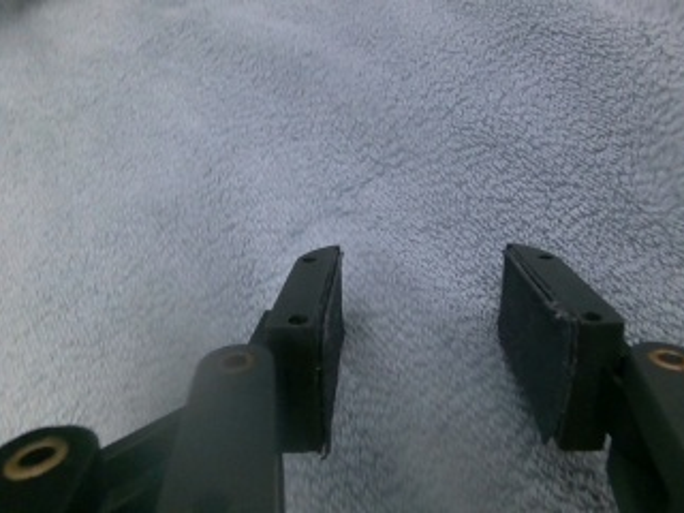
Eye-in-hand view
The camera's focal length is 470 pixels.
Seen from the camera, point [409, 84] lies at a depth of 0.172 m.
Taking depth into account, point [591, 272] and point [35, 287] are 0.189 m apart.
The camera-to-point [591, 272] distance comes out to 0.113 m.
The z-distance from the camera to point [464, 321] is 0.114 m.
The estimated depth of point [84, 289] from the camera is 0.175 m.
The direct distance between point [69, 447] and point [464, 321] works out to 0.085 m.
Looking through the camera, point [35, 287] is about 0.181 m away.
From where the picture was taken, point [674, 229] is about 0.111 m away.
